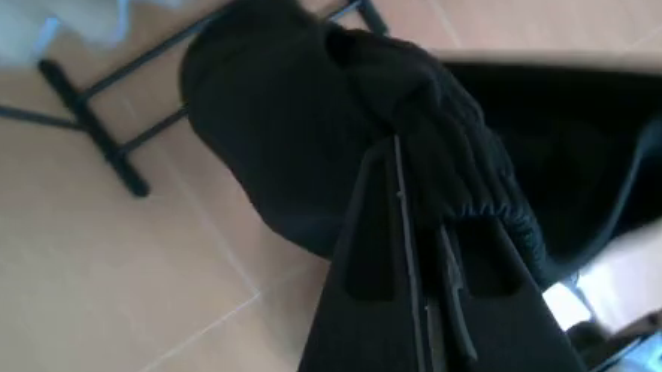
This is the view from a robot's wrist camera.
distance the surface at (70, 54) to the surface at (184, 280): 64 cm.
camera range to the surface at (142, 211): 130 cm.
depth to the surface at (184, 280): 132 cm.
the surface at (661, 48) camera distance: 138 cm.
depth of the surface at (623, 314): 141 cm.
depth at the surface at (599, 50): 137 cm.
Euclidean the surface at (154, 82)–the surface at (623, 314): 149 cm.
